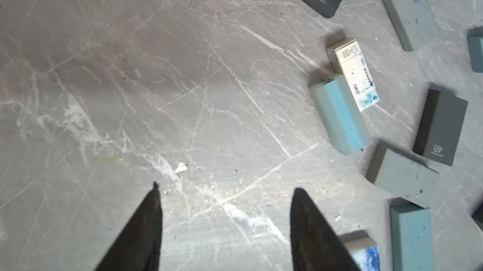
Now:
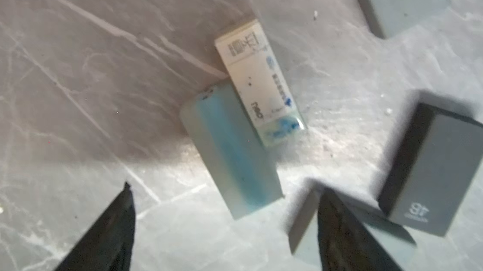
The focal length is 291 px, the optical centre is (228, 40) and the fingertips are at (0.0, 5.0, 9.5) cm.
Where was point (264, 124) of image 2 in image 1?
[360, 97]
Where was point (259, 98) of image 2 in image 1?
[357, 81]
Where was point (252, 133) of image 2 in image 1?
[353, 101]
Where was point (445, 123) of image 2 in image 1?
[445, 96]
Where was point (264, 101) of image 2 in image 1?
[360, 83]
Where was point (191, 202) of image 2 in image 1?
[309, 156]
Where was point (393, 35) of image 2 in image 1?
[415, 50]
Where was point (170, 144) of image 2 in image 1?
[298, 117]
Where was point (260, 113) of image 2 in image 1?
[357, 90]
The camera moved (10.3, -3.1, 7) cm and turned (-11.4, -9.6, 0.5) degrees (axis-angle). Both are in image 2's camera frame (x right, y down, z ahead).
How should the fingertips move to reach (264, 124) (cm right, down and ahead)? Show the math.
Same point in image 1: (360, 97)
Lens distortion: small
Without the rotation = (360, 97) rotated by (11.4, 9.6, -0.5) degrees = (421, 39)
Parallax in x = 421 - 264 = 157 px
Pixels from centre = 421 - 228 = 193 px
Depth = (focal length * move right - pixels from centre * move ahead) / parallax = (291 * 10.3 - 193 * 7) / 157 = (2997.3 - 1351) / 157 = 1646.3 / 157 = 10.5 cm
Right of the camera ~ 1.3 cm
Down from the camera ~ 2.8 cm
Offset = (right, down, depth) - fingertips = (1.3, 2.8, 10.5) - (0.0, 5.0, 9.5) = (1.3, -2.2, 1.0) cm
Would closing now pinch that exact spot? no
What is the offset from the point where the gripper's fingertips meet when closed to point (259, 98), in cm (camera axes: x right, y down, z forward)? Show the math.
Same point in image 1: (357, 81)
Lens distortion: small
Without the rotation = (357, 81) rotated by (11.4, 9.6, -0.5) degrees = (419, 22)
Parallax in x = 419 - 259 = 160 px
Pixels from centre = 419 - 228 = 191 px
Depth = (focal length * move right - pixels from centre * move ahead) / parallax = (291 * 10.3 - 191 * 7) / 160 = (2997.3 - 1337) / 160 = 1660.3 / 160 = 10.4 cm
Right of the camera ~ 1.1 cm
Down from the camera ~ 1.9 cm
Offset = (right, down, depth) - fingertips = (1.1, 1.9, 10.4) - (0.0, 5.0, 9.5) = (1.1, -3.1, 0.9) cm
Would closing now pinch that exact spot? no
